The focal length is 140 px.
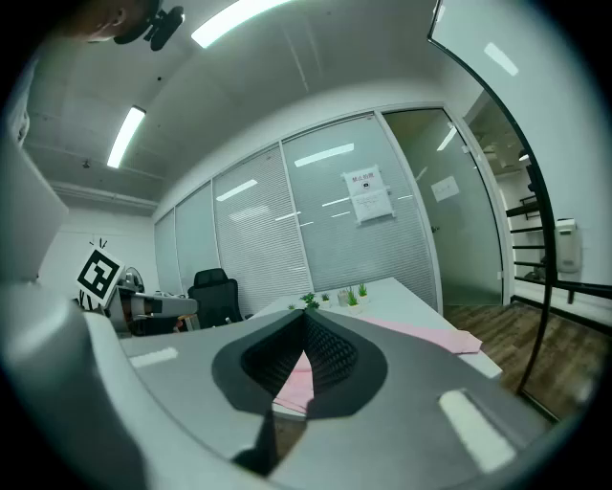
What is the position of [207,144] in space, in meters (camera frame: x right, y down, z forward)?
(-1.640, -1.581, 1.894)

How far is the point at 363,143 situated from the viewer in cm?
120.6

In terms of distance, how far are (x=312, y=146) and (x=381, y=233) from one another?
43.10 inches

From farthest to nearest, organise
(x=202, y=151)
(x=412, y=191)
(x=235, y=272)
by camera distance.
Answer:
(x=202, y=151) > (x=235, y=272) > (x=412, y=191)

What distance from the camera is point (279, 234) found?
1408 millimetres

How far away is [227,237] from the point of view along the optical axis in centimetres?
161.2

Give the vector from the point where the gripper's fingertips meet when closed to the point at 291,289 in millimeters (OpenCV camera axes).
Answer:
(-126, 432, 1242)

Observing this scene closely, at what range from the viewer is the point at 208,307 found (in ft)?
3.994

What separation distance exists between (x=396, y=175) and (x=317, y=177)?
0.728 meters

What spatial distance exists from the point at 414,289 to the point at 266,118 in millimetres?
2597

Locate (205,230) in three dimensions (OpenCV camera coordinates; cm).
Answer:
(-136.6, -12.5, 175.1)

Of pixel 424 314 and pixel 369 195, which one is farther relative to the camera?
pixel 369 195

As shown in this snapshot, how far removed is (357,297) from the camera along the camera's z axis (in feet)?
2.761

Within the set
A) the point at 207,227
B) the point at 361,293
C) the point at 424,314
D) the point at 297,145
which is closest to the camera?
the point at 424,314

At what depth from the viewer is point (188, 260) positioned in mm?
1843

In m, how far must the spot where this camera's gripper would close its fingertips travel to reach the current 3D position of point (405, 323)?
0.544

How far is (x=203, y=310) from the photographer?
1176 mm

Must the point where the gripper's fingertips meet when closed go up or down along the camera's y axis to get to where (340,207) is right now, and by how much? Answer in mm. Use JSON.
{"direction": "up", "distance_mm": 339}

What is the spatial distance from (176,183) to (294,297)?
2949 millimetres

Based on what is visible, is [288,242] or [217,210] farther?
[217,210]

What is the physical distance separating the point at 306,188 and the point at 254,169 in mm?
711

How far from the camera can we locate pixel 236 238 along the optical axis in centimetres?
156.7

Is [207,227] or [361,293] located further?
[207,227]

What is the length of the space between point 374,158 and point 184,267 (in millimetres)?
2923

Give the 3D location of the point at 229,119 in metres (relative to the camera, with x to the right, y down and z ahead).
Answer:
(-1.228, -1.947, 1.778)

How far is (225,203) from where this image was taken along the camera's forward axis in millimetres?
1656

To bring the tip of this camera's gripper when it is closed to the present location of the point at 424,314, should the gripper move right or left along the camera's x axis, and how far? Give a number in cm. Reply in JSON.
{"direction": "right", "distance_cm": 46.0}
